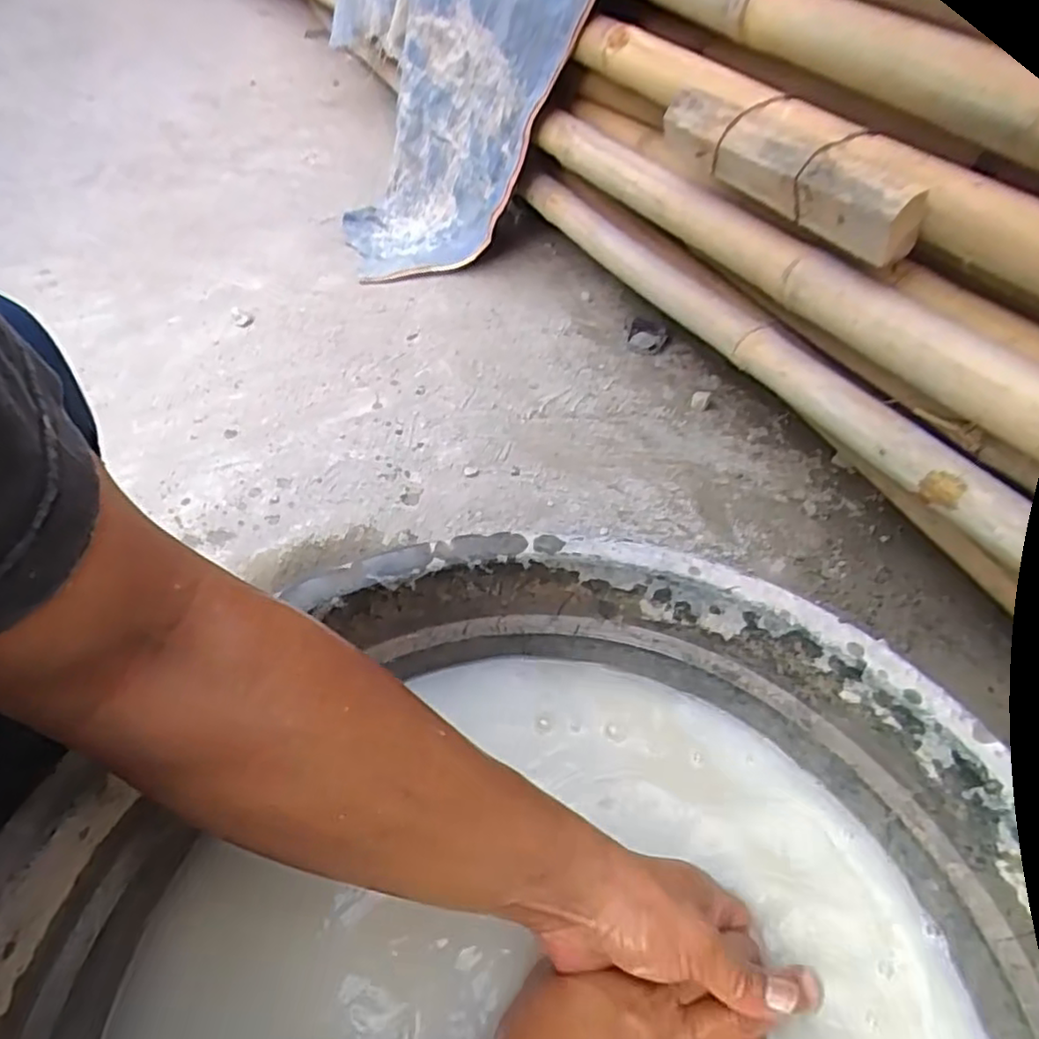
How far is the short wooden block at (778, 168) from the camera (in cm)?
62.7
